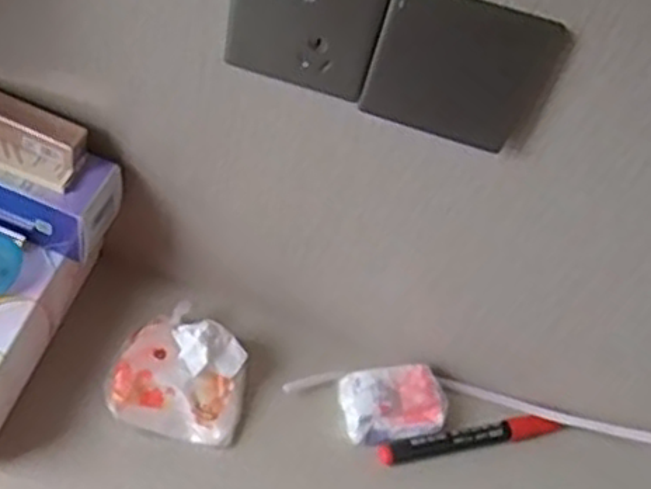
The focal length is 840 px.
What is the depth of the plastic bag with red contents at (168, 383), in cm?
64.7
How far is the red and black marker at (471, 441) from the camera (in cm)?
63.9
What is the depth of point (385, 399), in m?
0.633
